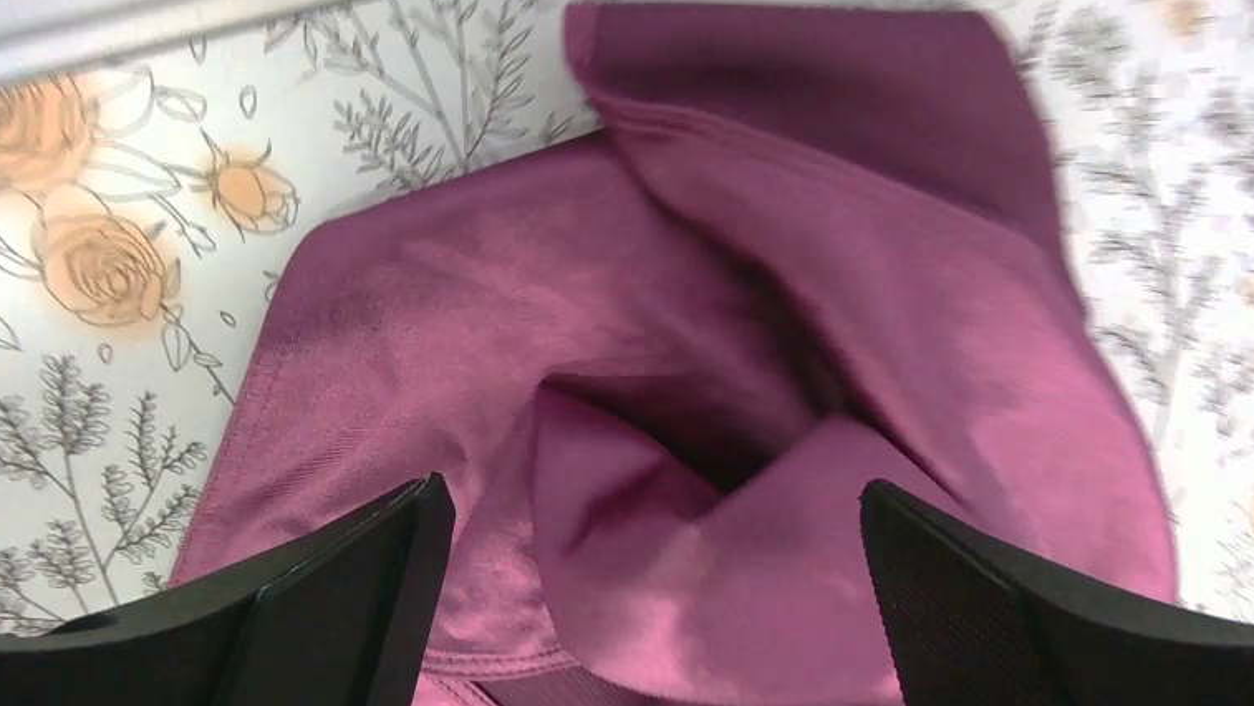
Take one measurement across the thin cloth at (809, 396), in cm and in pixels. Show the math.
Actual size ≈ 23.9 cm
Edges: (241, 396), (1122, 396)
Apparent size = 1122 − 241 = 881 px
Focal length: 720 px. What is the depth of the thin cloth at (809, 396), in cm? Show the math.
Distance from the camera = focal length × actual size ÷ apparent size = 720 × 23.9 ÷ 881 = 19.5 cm
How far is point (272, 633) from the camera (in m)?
0.082
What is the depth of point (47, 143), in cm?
16.2
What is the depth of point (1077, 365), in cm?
19.5
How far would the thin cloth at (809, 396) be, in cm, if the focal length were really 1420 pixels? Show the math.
Distance from the camera = focal length × actual size ÷ apparent size = 1420 × 23.9 ÷ 881 = 38.5 cm
